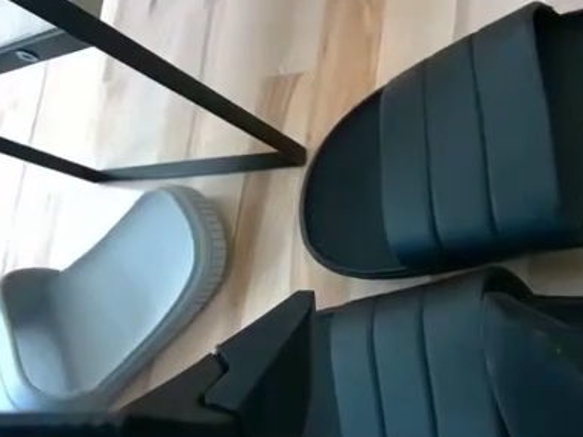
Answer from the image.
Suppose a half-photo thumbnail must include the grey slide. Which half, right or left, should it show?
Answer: left
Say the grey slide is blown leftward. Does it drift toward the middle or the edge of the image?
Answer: the edge
